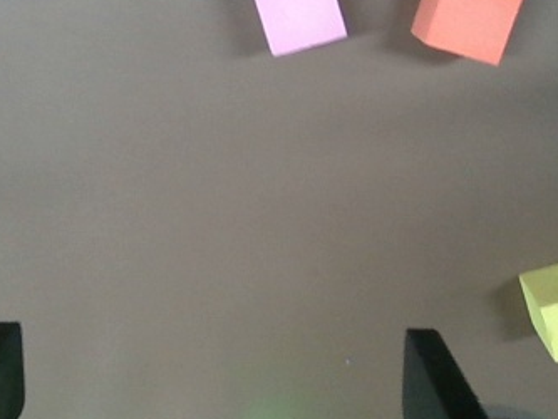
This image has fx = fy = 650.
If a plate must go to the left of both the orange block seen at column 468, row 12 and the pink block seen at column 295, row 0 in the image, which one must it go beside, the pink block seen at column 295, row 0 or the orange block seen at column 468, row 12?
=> the pink block
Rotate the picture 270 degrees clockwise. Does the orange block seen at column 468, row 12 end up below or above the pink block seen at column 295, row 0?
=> above
